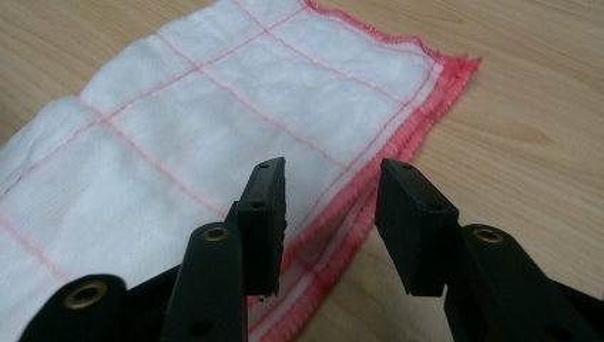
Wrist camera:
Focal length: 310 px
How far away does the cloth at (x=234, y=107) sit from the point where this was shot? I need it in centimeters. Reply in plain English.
The cloth at (x=234, y=107) lies at roughly 15.2 cm from the camera.
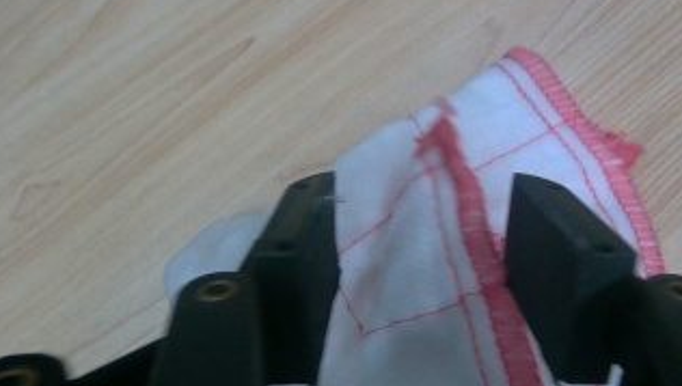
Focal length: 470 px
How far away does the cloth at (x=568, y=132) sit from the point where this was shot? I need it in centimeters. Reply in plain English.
The cloth at (x=568, y=132) lies at roughly 14.1 cm from the camera.
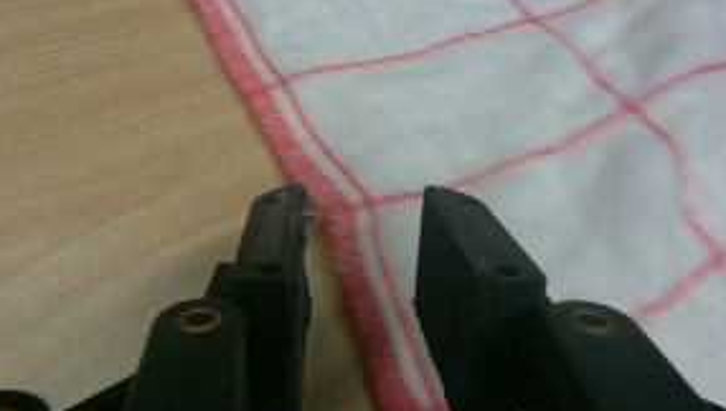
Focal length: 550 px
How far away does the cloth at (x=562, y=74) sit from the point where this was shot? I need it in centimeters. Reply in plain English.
The cloth at (x=562, y=74) lies at roughly 17.2 cm from the camera.
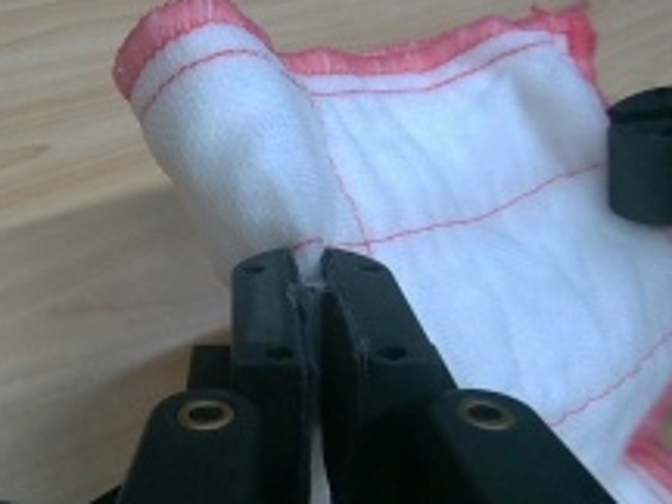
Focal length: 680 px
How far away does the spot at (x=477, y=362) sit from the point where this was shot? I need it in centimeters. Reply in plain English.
The spot at (x=477, y=362) lies at roughly 12.5 cm from the camera.
